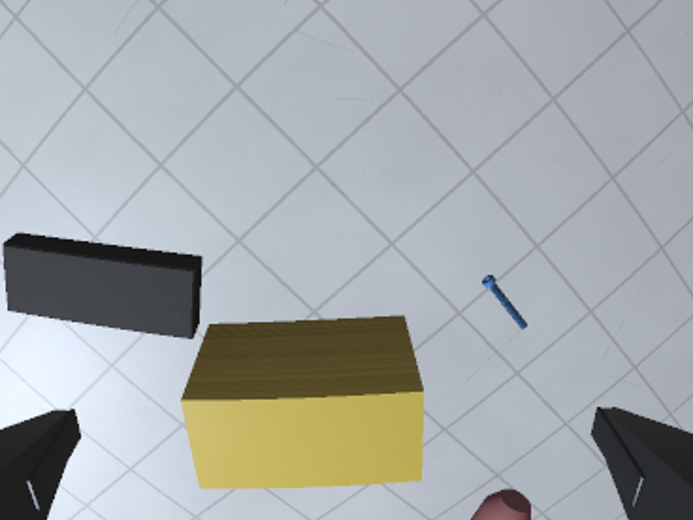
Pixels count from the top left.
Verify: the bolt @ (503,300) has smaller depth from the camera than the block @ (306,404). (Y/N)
N.
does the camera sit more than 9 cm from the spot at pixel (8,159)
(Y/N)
Y.
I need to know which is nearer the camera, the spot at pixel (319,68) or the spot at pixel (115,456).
The spot at pixel (319,68).
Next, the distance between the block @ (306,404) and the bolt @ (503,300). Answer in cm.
About 8.2 cm.
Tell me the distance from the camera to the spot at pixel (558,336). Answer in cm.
About 22.0 cm.
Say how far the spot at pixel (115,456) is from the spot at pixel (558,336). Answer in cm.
About 18.3 cm.
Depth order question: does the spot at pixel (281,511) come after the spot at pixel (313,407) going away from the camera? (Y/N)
Y.
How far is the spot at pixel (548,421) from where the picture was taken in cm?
About 23.5 cm.
